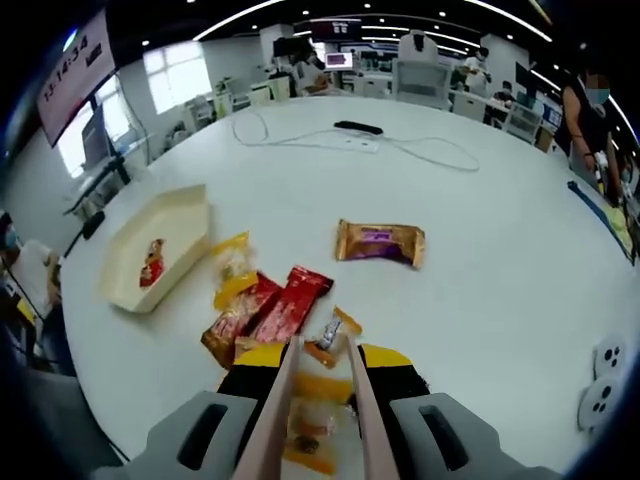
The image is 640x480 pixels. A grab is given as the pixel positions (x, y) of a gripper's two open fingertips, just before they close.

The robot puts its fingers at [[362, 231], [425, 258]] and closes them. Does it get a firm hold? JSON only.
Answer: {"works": false, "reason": "finger_hits_object"}

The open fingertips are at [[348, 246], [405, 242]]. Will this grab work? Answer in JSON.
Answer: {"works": false, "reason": "too_narrow"}

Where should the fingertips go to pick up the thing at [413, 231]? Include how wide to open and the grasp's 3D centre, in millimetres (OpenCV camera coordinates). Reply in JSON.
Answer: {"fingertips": [[386, 218], [395, 279]], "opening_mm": 75, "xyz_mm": [64, -2, 192]}

